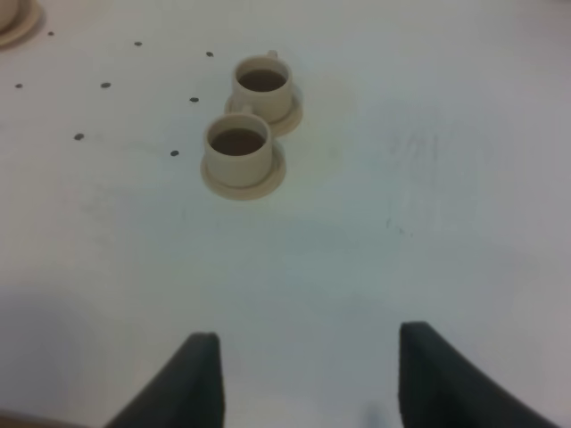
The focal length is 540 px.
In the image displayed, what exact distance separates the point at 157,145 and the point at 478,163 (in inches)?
11.20

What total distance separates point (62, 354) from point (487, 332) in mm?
289

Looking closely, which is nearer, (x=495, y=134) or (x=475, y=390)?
(x=475, y=390)

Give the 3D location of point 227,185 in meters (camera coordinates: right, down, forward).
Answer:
(-0.050, -0.024, 0.446)

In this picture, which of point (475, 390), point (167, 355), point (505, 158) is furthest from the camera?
point (505, 158)

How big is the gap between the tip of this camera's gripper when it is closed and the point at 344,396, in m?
0.249

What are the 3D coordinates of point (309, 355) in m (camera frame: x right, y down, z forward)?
(0.015, 0.095, 0.368)

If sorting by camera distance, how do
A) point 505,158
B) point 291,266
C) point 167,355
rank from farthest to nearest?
point 505,158 > point 291,266 > point 167,355

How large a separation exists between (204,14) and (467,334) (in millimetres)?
444

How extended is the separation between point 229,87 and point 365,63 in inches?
5.63

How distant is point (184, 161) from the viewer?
478mm

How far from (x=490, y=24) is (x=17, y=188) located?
1.682 ft

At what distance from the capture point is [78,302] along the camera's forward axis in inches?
15.47

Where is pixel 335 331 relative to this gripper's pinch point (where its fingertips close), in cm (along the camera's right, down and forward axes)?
(3.1, 5.1, 25.9)

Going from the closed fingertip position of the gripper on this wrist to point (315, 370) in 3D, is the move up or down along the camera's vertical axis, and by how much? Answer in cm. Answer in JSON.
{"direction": "down", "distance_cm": 7.3}

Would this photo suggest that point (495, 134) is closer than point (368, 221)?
No

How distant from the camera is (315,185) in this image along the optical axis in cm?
46.0

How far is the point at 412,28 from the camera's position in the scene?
60.4 centimetres

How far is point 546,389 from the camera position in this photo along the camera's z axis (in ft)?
0.299

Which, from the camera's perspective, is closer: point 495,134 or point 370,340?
point 370,340

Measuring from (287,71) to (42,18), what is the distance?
309 millimetres

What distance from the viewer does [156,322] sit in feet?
1.261

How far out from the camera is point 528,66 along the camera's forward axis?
567mm

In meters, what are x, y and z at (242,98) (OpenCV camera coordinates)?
(-0.039, -0.101, 0.471)

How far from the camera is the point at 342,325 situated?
38.2 cm

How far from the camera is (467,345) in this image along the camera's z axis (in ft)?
1.223

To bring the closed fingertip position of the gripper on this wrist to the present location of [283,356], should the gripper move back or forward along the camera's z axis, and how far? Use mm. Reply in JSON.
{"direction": "forward", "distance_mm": 248}
